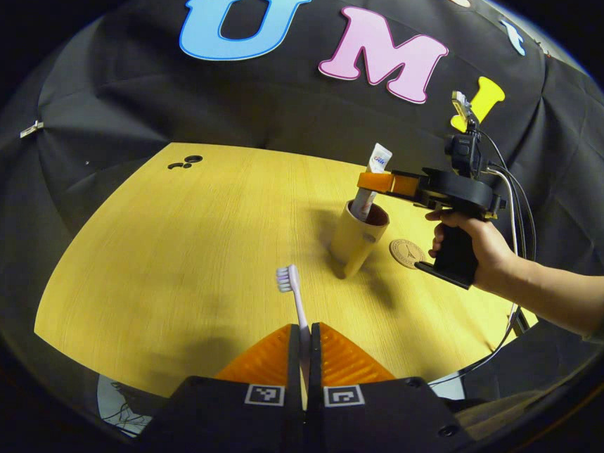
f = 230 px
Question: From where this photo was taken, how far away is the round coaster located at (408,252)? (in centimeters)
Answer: 45.3 centimeters.

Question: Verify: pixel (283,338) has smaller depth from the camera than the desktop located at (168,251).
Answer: Yep.

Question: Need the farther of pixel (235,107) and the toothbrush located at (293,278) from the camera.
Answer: Pixel (235,107).

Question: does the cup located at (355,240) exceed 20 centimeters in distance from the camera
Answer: Yep.

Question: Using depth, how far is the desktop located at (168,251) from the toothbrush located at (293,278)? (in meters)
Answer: 0.272 meters.

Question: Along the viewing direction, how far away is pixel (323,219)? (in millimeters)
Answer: 481 millimeters.

